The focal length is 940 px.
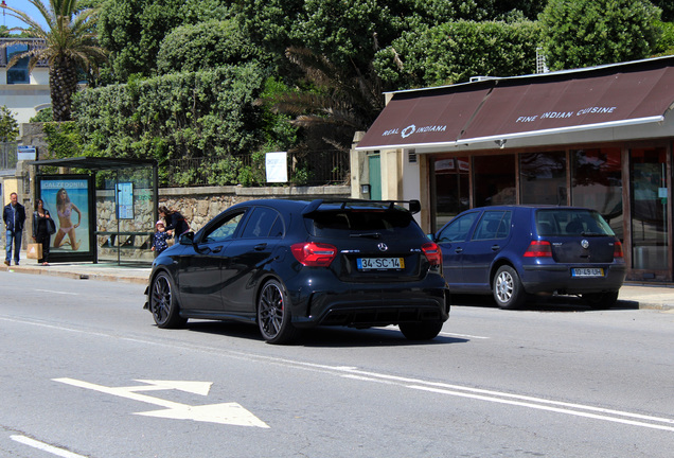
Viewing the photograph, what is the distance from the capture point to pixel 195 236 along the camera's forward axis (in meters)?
11.9

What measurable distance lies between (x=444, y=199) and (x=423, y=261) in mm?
12834

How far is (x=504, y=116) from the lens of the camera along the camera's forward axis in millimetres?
19781

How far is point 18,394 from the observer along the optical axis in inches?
305

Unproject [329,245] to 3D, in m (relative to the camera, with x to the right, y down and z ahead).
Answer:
(-0.08, 0.17, 9.95)

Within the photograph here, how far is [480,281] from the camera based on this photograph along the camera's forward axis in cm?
1559

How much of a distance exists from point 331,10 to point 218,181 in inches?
286

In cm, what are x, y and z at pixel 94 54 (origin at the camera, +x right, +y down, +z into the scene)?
(-1180, -850, 4600)

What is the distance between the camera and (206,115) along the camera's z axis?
34.0 meters

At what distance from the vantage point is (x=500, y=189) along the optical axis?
70.3 ft

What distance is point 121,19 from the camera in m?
45.7

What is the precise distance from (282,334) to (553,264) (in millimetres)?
5832

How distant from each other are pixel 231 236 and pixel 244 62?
27181 millimetres

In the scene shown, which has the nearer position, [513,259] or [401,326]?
[401,326]

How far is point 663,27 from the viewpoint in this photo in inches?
1078

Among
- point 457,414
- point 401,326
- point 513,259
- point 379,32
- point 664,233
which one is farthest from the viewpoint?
point 379,32

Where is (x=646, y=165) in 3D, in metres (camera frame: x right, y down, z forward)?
(6.08, -1.24, 18.50)

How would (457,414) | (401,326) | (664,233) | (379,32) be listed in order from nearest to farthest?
(457,414) → (401,326) → (664,233) → (379,32)

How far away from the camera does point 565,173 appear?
1984 centimetres

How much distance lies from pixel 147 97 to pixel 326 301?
28095mm

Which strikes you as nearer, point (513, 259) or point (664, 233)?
point (513, 259)

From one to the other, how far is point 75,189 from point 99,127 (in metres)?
11.0

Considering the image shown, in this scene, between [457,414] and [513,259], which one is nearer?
[457,414]
